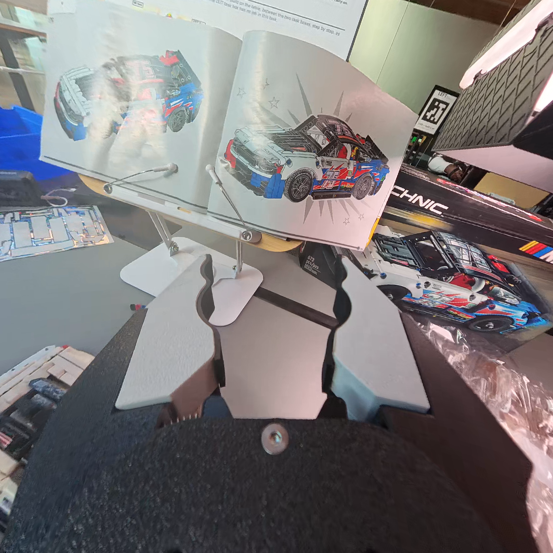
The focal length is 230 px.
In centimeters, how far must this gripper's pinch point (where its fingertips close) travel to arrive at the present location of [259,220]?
14.3

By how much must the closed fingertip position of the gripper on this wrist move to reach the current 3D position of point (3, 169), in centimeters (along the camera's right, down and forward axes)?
(-57.3, -21.0, 33.5)

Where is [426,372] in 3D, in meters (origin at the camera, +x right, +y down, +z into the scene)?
(0.044, 0.028, 0.068)

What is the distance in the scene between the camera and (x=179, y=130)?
0.28 m

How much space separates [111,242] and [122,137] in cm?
24.8

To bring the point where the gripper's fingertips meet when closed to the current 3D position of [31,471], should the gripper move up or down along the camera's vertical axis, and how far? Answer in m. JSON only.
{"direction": "down", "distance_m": 0.055}

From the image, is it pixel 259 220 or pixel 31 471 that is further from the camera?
pixel 259 220

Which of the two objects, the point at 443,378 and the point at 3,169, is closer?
the point at 443,378

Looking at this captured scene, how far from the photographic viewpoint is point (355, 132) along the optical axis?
0.28 metres

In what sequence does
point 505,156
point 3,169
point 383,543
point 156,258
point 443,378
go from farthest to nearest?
point 3,169
point 156,258
point 505,156
point 443,378
point 383,543

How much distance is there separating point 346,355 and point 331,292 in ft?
1.45

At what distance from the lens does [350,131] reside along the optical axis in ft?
0.90

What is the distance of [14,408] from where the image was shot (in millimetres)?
205

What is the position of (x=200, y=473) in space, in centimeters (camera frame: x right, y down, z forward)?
(-1.5, 3.8, 4.5)

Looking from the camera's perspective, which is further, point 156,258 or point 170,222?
point 170,222

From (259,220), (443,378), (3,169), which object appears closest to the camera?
(443,378)

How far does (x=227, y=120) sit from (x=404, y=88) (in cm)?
354.1

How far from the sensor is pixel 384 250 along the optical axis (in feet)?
1.34

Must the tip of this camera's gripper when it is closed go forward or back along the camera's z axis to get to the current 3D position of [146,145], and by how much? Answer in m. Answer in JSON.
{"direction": "forward", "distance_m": 0.135}

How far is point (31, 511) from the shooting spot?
43 millimetres

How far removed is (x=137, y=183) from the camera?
0.985ft

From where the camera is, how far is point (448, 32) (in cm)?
238.9

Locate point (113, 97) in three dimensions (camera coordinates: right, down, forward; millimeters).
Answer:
(-195, -215, 278)

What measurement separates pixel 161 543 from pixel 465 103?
1.352 ft

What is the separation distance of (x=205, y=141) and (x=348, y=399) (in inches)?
12.03

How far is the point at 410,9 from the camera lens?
241.4cm

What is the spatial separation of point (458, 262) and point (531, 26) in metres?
0.26
